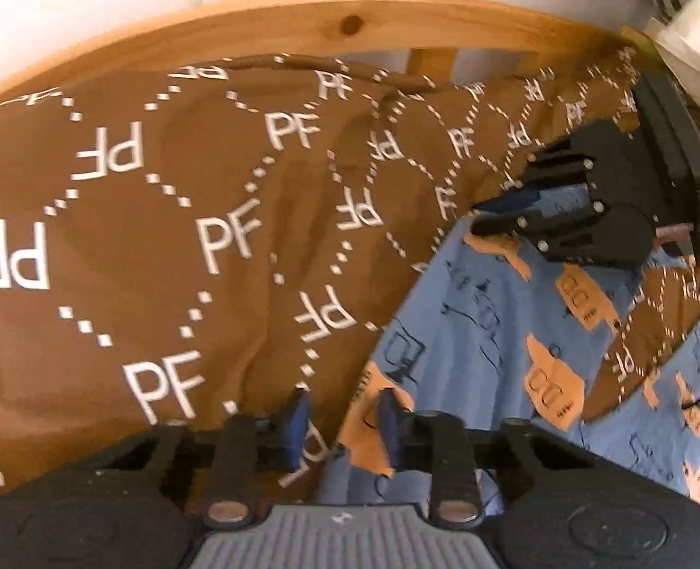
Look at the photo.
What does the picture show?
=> A black robotic gripper at the right holds blue fabric with orange patches over a brown cloth printed with white "PF" letters, in front of a curved wooden rail, with another gripper's fingers at the bottom edge.
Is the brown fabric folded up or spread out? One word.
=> Spread
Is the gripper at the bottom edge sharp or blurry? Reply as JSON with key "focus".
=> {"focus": "blurry"}
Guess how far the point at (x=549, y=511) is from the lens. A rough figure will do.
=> around 52 mm
